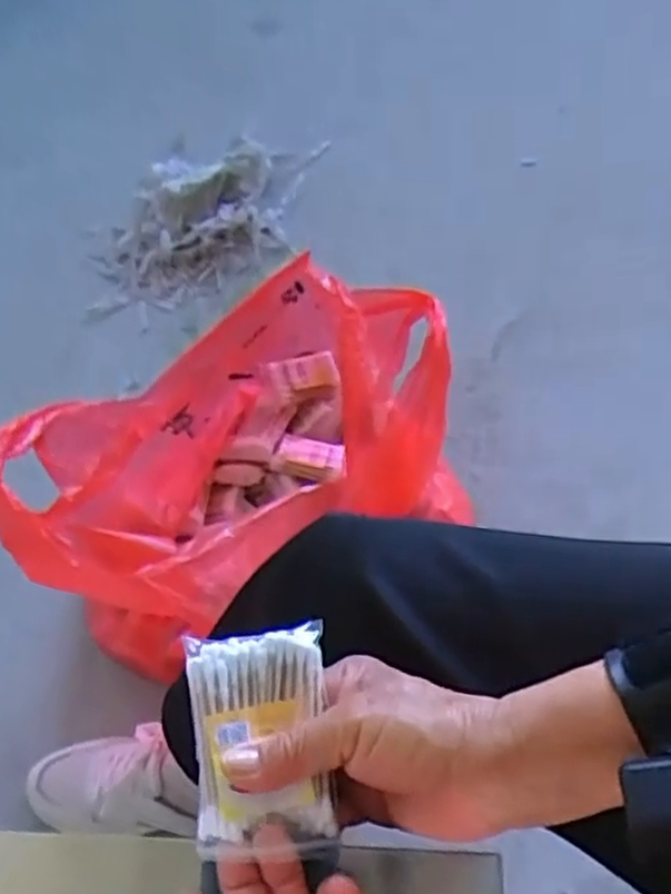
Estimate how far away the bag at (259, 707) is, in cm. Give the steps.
Edges: (251, 636), (269, 854)
True size ≈ 9.3 cm
Size in pixels = √((269 − 251)² + (854 − 636)²) = 219 px
Focal length ≈ 830 px
Distance from the camera = focal length × true size / size in pixels = 830 × 9.3 / 219 = 35.2 cm
